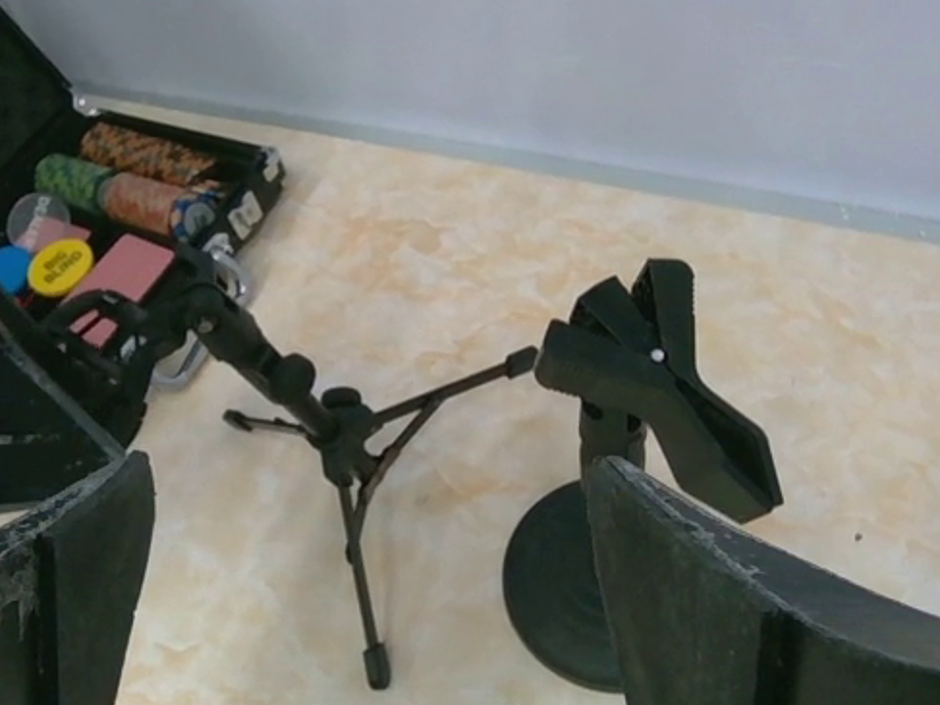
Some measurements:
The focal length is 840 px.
[request] how far till the fingertips are even with the small tripod at <338, 422>
[reply] 0.161 m
[request] which way to nudge the arm for the small tripod at <338, 422>, left or right
[reply] Left
